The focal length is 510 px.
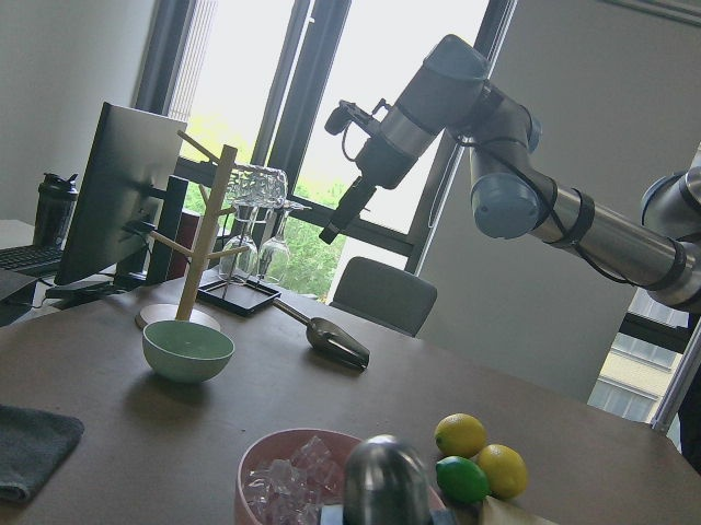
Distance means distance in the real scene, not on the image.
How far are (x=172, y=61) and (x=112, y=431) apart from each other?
2.719 meters

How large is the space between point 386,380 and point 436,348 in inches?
13.69

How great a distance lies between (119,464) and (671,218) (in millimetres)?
851

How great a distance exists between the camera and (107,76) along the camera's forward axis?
251.8 cm

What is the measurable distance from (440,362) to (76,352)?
0.789 m

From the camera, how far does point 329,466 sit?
533mm

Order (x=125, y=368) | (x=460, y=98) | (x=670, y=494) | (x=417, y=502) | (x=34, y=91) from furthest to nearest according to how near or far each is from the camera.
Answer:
(x=34, y=91) > (x=670, y=494) > (x=125, y=368) > (x=460, y=98) > (x=417, y=502)

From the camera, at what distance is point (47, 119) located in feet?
7.294

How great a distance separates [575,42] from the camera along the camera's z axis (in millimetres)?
2153

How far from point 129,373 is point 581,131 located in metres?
2.091

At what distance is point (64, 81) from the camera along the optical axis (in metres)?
2.248

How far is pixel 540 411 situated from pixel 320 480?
749mm

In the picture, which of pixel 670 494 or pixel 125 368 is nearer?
pixel 125 368

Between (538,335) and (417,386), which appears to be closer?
(417,386)

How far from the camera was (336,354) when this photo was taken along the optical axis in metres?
1.012

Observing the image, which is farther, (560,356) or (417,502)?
(560,356)

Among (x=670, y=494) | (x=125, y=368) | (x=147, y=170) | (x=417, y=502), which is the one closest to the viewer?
(x=417, y=502)

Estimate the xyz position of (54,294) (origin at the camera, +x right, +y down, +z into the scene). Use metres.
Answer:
(-0.629, 0.062, 1.077)

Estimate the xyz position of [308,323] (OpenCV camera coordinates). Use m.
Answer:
(-0.088, 0.119, 1.044)

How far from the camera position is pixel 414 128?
674 mm

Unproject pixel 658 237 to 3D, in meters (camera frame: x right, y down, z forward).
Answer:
(0.428, -0.038, 0.707)

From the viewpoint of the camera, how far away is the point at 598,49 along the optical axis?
84.28 inches

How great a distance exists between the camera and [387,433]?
0.791 meters
